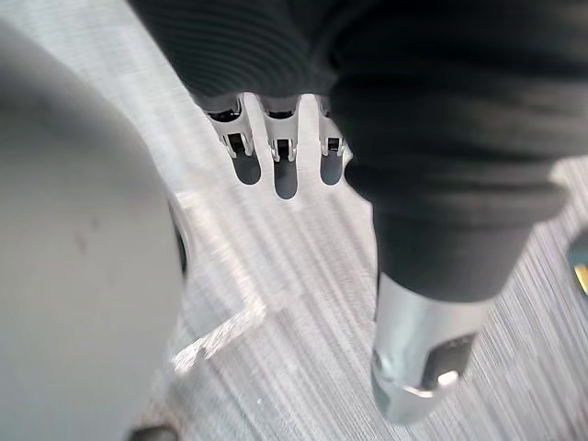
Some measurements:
Checking: how far is the spot at (327, 343) from the spot at (246, 420)?
(a) 2 centimeters
(b) 20 centimeters
(c) 4 centimeters
(d) 9 centimeters
Answer: (b) 20 centimeters
dist the spot at (252, 81) to the spot at (466, 197)?
(a) 11 centimeters
(b) 6 centimeters
Answer: (b) 6 centimeters
Does the camera see the spot at (327, 343) from a shorter distance than the spot at (252, 81)?
(a) Yes
(b) No
Answer: (b) No
Can you tell how far the spot at (466, 197) is from the camera?
(a) 6 centimeters
(b) 4 centimeters
Answer: (a) 6 centimeters
depth check: the spot at (563, 279) vs the spot at (277, 244), which is farther
(a) the spot at (563, 279)
(b) the spot at (277, 244)
Answer: (a) the spot at (563, 279)
In this picture, how far from the camera is the spot at (191, 397)?
(a) 47 centimeters
(b) 80 centimeters
(c) 27 centimeters
Answer: (a) 47 centimeters
Need depth of the spot at (246, 420) from the camera.
(a) 49 centimeters
(b) 70 centimeters
Answer: (a) 49 centimeters
Calculate the distance from the spot at (563, 279) to the spot at (191, 397).
(a) 131 centimeters
(b) 75 centimeters
Answer: (a) 131 centimeters
